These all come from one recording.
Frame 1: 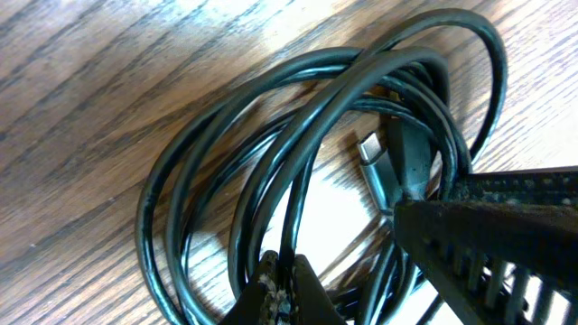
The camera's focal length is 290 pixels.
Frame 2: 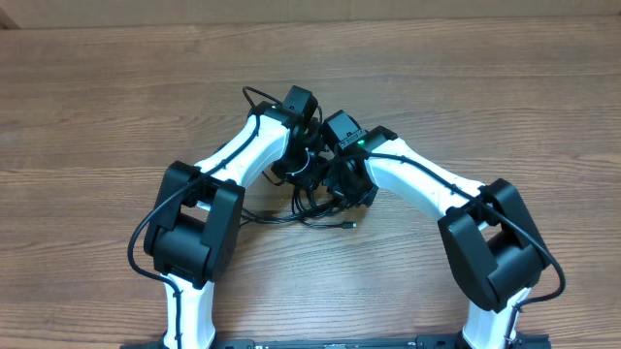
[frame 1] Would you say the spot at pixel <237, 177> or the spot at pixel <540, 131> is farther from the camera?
the spot at pixel <540, 131>

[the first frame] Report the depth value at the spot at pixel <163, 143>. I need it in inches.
3.3 inches

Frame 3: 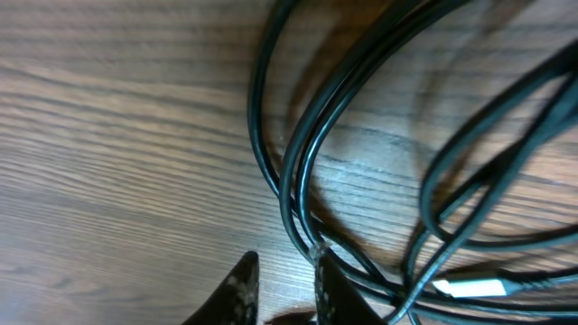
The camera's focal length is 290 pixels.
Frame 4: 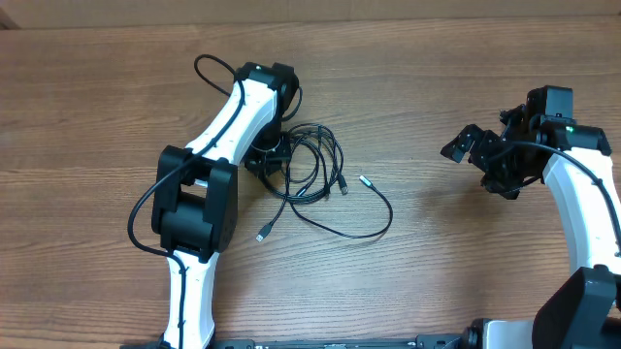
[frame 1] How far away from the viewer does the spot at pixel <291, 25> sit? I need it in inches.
3.3 inches

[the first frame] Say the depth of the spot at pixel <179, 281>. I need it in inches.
3.7 inches

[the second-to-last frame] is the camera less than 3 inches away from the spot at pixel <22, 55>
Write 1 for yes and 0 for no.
0

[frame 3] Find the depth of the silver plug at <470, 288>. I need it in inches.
5.2 inches

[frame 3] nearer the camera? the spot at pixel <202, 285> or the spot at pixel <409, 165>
the spot at pixel <409, 165>

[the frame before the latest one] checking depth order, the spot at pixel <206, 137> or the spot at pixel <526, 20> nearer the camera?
the spot at pixel <526, 20>

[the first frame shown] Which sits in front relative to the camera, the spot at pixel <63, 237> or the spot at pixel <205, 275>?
the spot at pixel <63, 237>

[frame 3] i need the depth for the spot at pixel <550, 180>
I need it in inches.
3.9 inches

